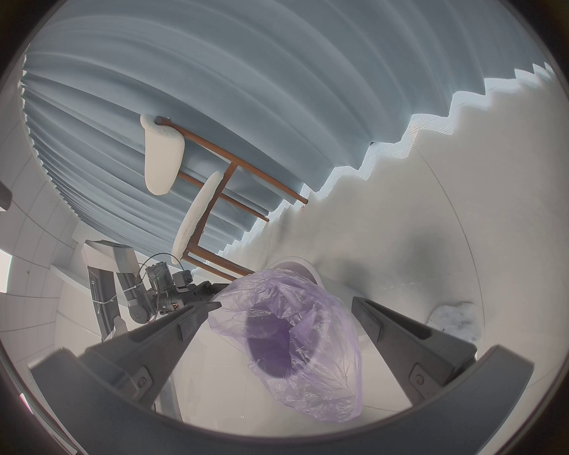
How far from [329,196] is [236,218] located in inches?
24.94

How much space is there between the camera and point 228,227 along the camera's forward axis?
110.0cm

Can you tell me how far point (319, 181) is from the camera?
2.182 ft

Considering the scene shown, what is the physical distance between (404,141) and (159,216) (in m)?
1.540

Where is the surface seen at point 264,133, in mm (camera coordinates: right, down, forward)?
(-69, -333, 504)

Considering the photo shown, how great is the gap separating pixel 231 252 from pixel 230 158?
893 millimetres

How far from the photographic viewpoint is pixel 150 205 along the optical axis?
2.981ft

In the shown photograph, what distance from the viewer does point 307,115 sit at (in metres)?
0.403

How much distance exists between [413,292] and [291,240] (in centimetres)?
53.6

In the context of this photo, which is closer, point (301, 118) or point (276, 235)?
point (301, 118)

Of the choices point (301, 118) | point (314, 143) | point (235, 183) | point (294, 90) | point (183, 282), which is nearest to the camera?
point (183, 282)

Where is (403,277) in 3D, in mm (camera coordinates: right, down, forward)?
(279, 116, 305)

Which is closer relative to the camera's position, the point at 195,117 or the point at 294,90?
the point at 294,90

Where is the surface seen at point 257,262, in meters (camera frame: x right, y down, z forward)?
(-0.156, 0.200, 0.894)

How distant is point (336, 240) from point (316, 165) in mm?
326

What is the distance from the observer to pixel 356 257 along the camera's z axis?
436 mm

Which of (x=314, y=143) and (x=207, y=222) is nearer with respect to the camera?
(x=314, y=143)

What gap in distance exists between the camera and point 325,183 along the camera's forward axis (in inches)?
26.87

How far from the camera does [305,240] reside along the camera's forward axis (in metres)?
0.655

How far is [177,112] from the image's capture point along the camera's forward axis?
16.64 inches

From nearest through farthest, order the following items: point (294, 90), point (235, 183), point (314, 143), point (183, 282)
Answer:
point (183, 282) → point (294, 90) → point (314, 143) → point (235, 183)

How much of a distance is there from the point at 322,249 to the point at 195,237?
427 millimetres

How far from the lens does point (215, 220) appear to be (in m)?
1.043
